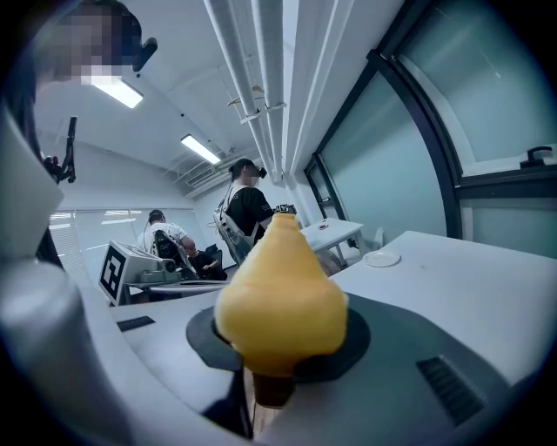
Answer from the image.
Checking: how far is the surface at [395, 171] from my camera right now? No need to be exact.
0.79 m

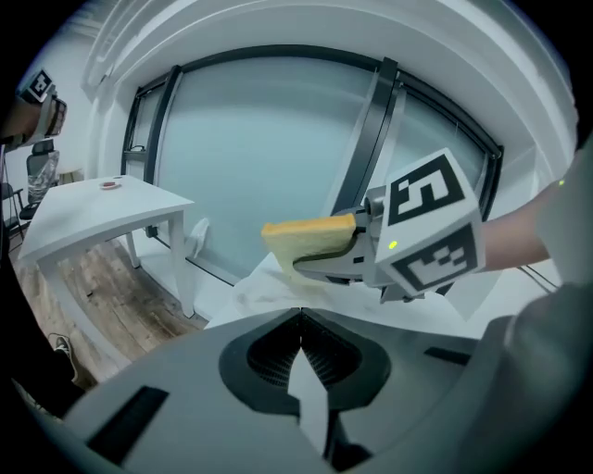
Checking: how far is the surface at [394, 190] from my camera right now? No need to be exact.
0.11 m

